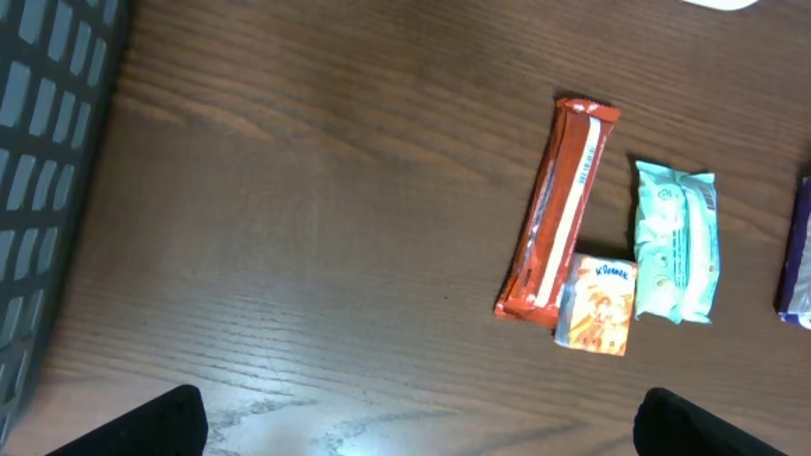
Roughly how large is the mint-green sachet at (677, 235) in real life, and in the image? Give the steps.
True size ≈ 12.0 cm
Opposite edges: (677, 172), (677, 322)
Size in pixels = 322 - 172 = 150 px
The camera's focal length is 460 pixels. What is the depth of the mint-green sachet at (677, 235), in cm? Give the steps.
Depth = focal length · true size / size in pixels = 460 · 12.0 / 150 = 36.8 cm
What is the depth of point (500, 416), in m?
0.37
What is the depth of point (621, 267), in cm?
34.5
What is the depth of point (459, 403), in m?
0.36
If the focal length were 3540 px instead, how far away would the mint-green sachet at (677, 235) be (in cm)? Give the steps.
Depth = focal length · true size / size in pixels = 3540 · 12.0 / 150 = 283.2 cm
